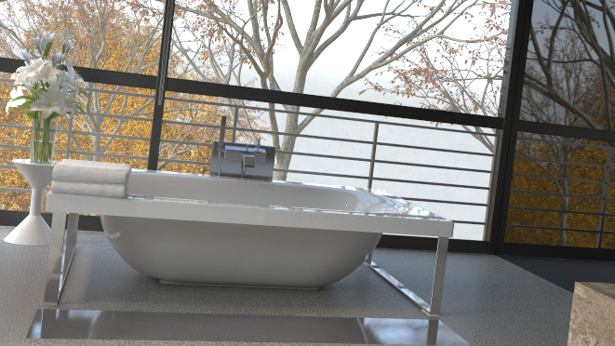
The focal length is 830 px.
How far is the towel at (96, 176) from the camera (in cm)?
383.4
